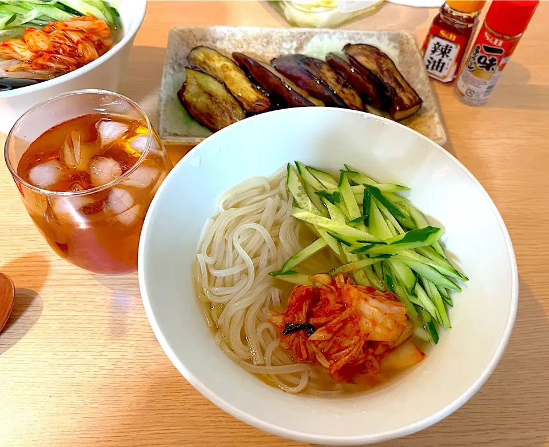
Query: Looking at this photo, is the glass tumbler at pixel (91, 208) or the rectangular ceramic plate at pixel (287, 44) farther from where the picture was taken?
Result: That's the rectangular ceramic plate.
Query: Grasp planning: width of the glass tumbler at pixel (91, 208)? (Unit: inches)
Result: It measures about 4 in.
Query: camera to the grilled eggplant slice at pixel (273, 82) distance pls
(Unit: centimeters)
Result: About 46 cm from the camera.
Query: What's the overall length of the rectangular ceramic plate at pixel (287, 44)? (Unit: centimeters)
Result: close to 25 cm
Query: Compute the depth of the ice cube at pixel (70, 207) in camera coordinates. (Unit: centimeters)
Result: 30 cm.
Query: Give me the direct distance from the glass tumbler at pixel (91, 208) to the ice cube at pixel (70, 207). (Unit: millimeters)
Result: I get 12 mm.
